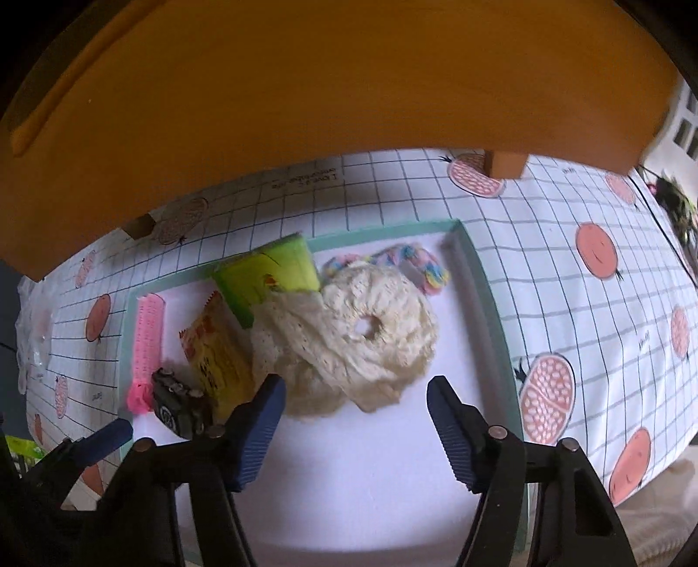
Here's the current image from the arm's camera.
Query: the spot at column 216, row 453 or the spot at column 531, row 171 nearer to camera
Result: The spot at column 216, row 453.
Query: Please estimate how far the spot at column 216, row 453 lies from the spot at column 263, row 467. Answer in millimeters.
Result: About 108 mm.
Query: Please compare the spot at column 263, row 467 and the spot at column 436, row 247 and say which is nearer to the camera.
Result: The spot at column 263, row 467.
